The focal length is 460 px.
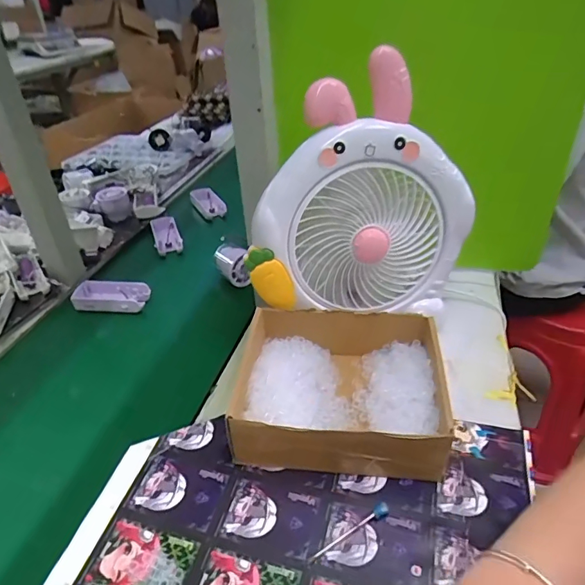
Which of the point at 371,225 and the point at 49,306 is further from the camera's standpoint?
the point at 49,306

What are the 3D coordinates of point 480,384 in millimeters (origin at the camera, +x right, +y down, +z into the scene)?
(218, 107, 537)

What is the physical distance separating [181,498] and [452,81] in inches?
21.99

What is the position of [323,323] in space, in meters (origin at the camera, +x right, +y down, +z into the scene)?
(0.037, 0.036, 0.552)

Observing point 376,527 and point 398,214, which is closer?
point 376,527

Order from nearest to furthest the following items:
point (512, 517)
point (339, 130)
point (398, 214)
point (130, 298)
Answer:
point (512, 517) → point (339, 130) → point (398, 214) → point (130, 298)

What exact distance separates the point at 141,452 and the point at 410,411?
0.27 meters

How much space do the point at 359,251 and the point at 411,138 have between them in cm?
13.3

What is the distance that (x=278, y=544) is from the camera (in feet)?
1.32

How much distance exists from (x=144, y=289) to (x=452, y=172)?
463mm

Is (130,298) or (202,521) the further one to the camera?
(130,298)

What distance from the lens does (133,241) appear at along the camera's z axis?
0.86 metres

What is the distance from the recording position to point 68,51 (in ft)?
7.88

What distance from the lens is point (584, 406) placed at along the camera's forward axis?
113.0 cm

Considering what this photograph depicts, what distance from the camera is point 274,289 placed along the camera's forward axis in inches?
21.46

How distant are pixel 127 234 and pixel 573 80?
2.447 feet

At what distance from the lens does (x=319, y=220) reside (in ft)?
1.73

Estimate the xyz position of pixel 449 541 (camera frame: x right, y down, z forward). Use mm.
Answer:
(134, 213, 396)

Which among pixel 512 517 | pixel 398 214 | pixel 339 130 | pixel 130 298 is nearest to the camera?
pixel 512 517

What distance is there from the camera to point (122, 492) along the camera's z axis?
43.4cm

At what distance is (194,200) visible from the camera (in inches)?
37.39

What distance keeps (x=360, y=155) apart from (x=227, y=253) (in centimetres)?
30.9

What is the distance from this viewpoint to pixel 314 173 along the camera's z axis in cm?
50.2
